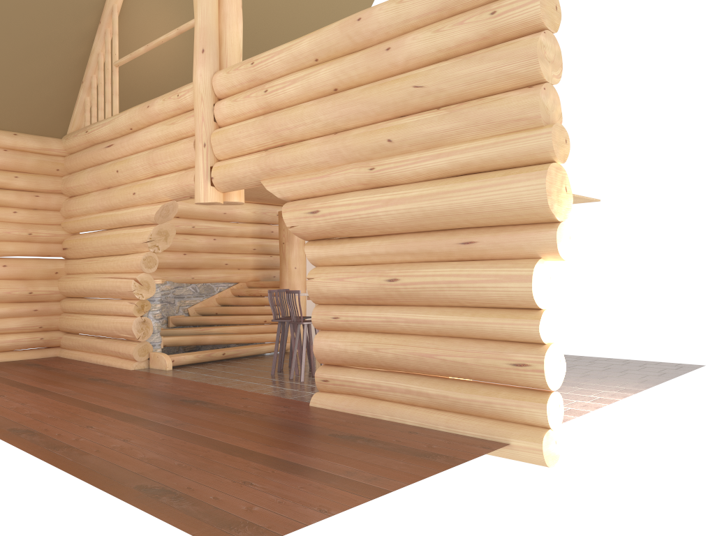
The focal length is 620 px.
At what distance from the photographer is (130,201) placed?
10.5 m

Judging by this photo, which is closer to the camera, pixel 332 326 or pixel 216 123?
pixel 332 326

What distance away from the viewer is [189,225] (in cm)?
1253

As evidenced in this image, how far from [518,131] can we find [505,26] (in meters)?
0.99

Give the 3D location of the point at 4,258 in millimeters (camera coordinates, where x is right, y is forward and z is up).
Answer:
(-6785, 11904, 181)

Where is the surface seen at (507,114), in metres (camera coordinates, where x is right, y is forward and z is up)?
(1.35, 5.57, 1.39)

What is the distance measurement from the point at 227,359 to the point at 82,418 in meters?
4.96

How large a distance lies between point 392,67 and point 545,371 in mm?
3563

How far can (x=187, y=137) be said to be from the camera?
9582 millimetres

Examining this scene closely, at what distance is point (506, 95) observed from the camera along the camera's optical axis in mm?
5645

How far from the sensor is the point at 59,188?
12449mm

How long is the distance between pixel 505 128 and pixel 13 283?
33.4ft

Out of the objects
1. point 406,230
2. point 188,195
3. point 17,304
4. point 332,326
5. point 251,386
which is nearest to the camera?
point 406,230

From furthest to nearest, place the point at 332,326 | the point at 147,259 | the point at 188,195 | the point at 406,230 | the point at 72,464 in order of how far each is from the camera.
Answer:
the point at 147,259 > the point at 188,195 > the point at 332,326 > the point at 406,230 > the point at 72,464

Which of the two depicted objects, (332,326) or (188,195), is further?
(188,195)

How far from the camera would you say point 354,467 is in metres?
4.81

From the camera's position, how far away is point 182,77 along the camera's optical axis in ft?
43.5

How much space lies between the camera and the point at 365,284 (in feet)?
22.0

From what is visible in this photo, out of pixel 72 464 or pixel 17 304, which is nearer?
pixel 72 464

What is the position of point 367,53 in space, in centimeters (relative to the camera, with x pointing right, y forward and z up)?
(11, 684, 237)

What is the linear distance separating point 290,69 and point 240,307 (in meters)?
6.10

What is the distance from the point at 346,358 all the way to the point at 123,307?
5378 millimetres

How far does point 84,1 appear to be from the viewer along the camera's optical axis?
11.2m
